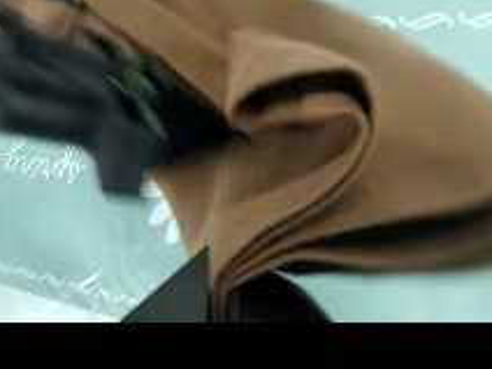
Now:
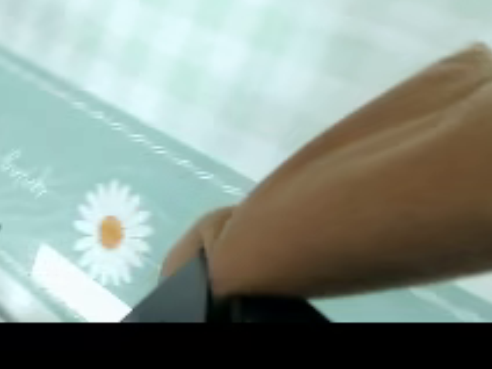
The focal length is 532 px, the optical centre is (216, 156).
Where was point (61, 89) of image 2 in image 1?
out of view
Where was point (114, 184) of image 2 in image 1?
out of view
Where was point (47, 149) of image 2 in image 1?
out of view
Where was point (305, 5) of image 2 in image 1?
out of view
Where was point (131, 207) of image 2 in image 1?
out of view
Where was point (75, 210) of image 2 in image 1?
out of view
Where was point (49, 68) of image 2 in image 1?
out of view
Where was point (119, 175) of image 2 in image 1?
out of view
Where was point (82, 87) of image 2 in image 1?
out of view
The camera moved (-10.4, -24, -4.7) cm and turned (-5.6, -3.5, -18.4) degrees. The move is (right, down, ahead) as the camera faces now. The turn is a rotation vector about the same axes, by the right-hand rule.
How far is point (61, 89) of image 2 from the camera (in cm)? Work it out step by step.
Same point in image 1: out of view, so can't triangulate
Depth ≈ 68.5 cm
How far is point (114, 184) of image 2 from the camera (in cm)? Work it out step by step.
Same point in image 1: out of view, so can't triangulate
Depth ≈ 63.4 cm
